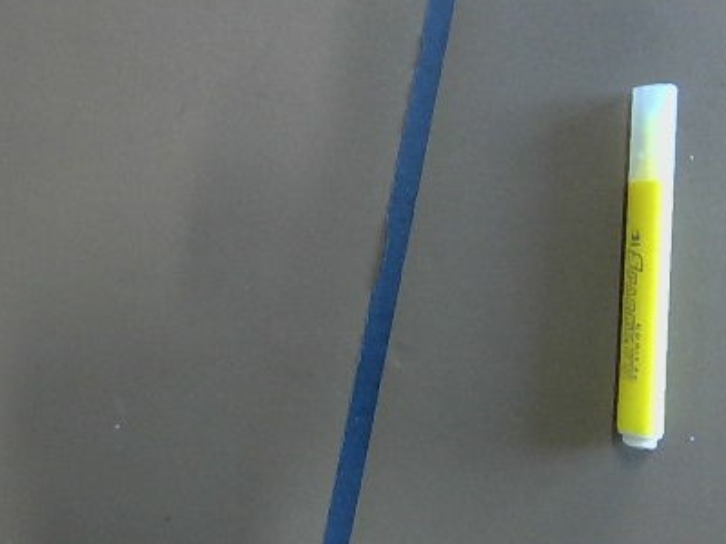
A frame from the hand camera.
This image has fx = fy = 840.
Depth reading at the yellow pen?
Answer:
Around 31 centimetres.
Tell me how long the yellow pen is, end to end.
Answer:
Around 13 centimetres.
